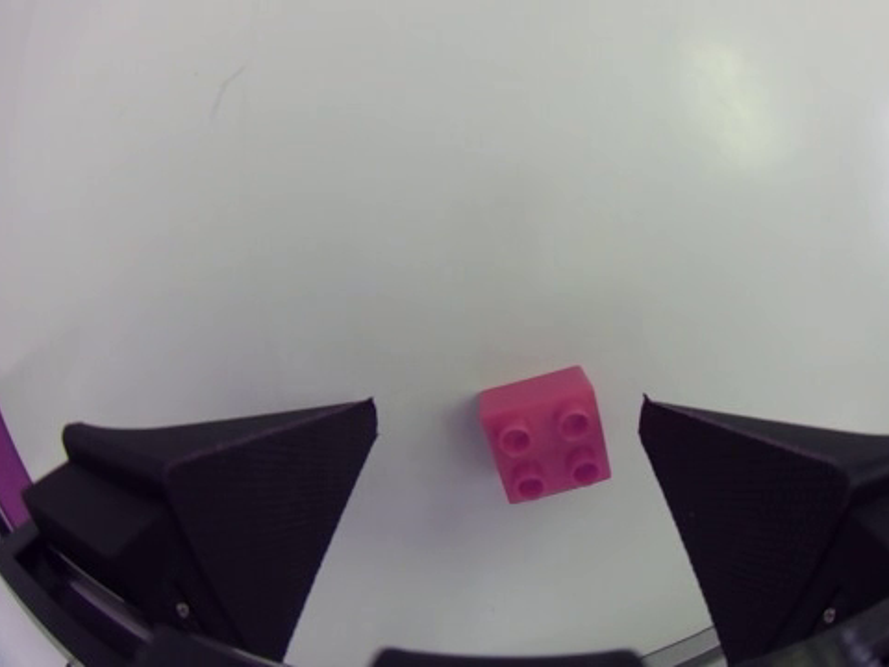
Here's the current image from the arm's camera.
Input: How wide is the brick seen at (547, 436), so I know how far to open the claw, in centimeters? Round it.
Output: That'd be about 3 centimeters.
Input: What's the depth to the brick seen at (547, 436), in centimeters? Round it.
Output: It's about 11 centimeters away.
